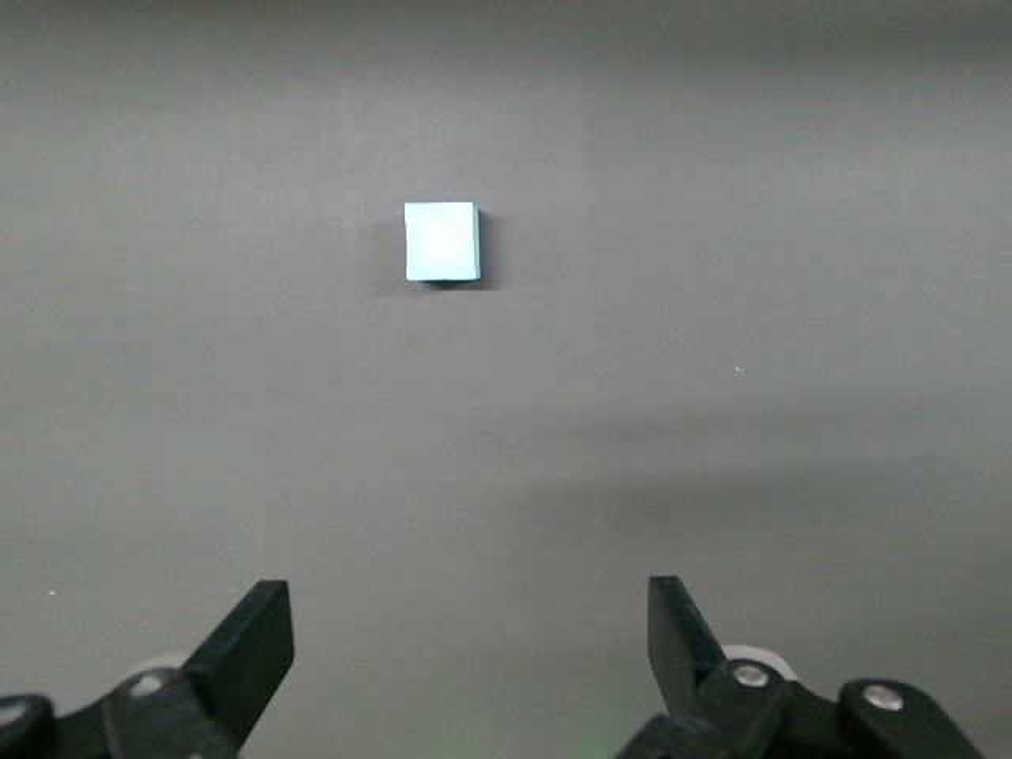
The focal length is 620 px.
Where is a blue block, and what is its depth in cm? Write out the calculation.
Position in the image: (440, 230)
Edges: (442, 203), (442, 280)
Size in the image = 280 - 203 = 77 px
Actual size ~ 6.3 cm
Depth = focal length * actual size / size in the image = 620 * 6.3 / 77 = 50.7 cm
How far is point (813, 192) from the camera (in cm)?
54.7
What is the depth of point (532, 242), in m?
0.558
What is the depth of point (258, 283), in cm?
56.7
